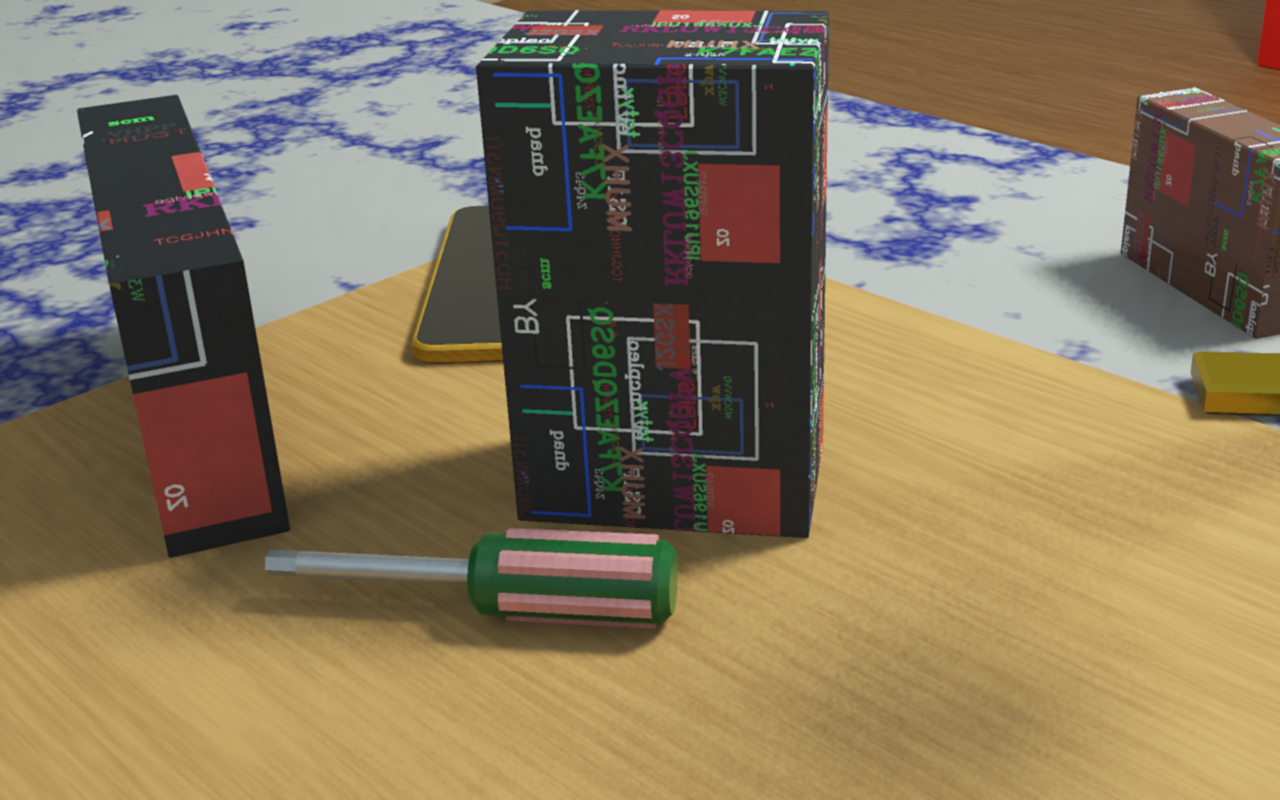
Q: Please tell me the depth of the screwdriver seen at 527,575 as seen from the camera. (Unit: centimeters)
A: 45.0 centimetres
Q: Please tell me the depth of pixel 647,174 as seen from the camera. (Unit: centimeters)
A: 44.9 centimetres
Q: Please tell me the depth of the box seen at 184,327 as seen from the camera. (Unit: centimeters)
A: 47.1 centimetres
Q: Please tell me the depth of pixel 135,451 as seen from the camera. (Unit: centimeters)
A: 56.6 centimetres
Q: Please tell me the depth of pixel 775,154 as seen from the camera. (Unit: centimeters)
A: 43.9 centimetres
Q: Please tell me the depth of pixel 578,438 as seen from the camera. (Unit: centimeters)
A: 49.4 centimetres
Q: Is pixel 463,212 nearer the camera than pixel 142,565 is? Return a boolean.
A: false
